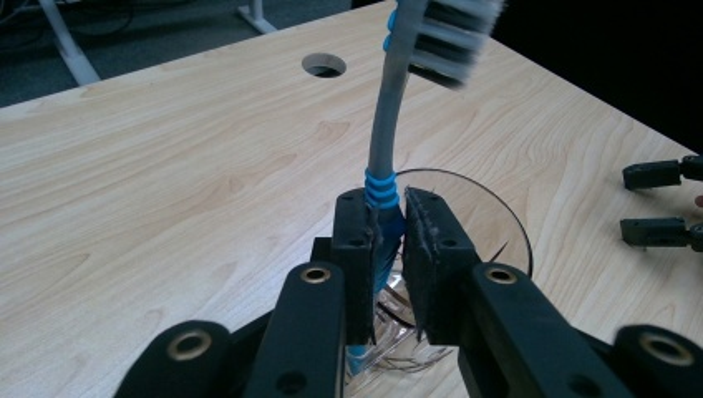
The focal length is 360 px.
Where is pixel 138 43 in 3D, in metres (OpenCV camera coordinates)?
(-0.881, -0.644, 1.483)

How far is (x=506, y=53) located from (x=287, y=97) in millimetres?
309

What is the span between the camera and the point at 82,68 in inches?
49.93

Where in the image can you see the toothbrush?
(390, 150)

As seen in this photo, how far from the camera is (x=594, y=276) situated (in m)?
0.274

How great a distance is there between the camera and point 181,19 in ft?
5.402

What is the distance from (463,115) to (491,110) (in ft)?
0.126

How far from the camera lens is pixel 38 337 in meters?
0.197

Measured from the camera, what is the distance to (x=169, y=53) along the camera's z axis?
1.466 m

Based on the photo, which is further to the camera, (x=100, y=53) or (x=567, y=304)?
(x=100, y=53)

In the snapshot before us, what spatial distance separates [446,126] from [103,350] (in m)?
0.327

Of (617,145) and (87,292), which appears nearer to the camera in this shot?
(87,292)

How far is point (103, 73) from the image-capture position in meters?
1.334

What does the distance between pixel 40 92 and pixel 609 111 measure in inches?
64.37

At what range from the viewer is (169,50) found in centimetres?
148.3

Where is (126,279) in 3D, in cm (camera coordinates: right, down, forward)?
(-14.0, 5.1, 22.4)

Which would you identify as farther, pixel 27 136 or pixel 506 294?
pixel 27 136

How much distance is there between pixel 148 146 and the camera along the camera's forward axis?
0.292 meters
